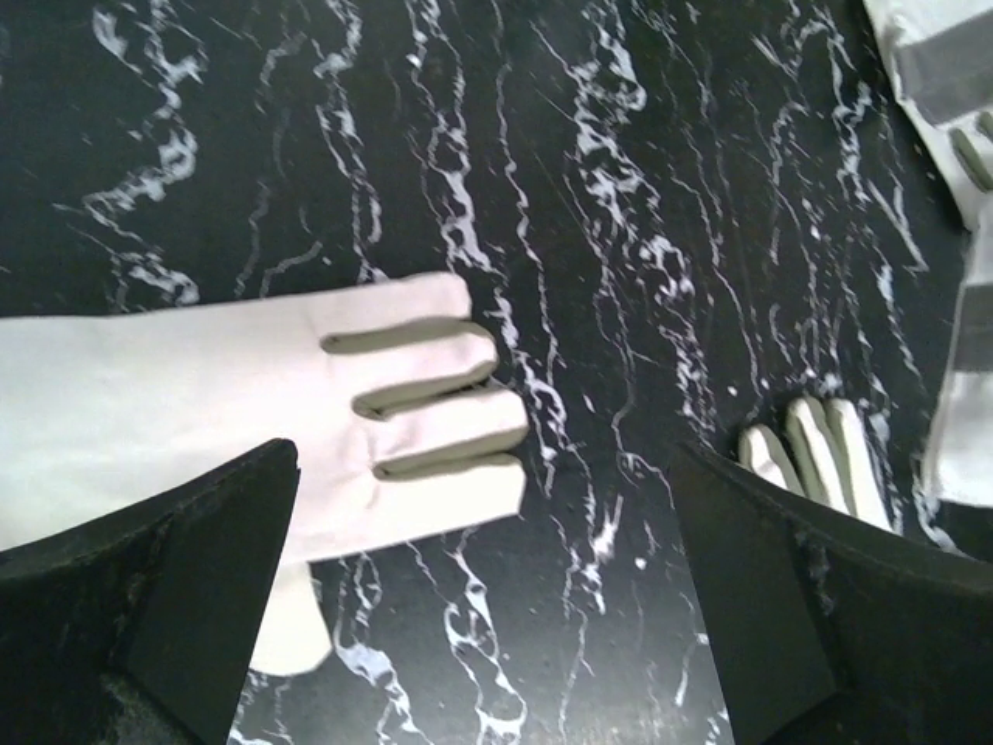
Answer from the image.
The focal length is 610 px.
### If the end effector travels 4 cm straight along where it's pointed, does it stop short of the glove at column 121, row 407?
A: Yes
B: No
A

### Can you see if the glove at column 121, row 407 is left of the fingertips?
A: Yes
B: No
A

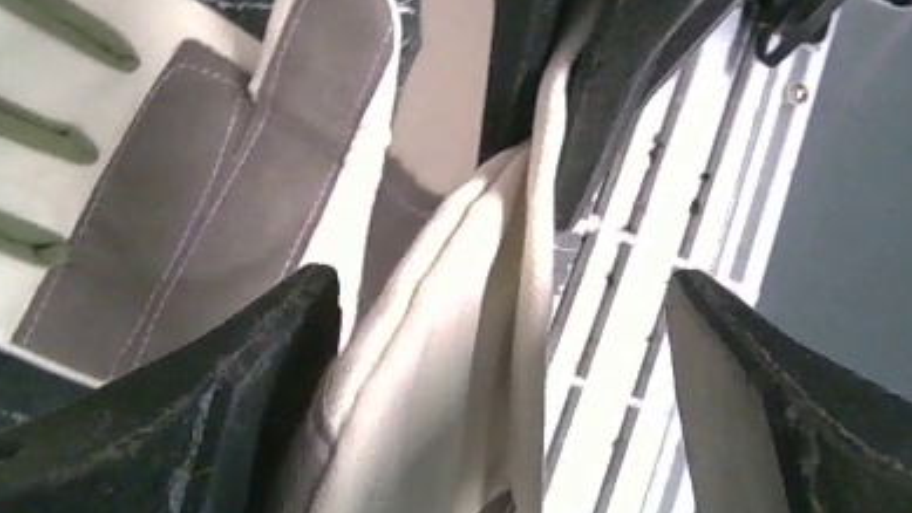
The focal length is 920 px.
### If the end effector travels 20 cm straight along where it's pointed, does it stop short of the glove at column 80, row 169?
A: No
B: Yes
A

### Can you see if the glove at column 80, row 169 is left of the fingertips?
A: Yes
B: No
A

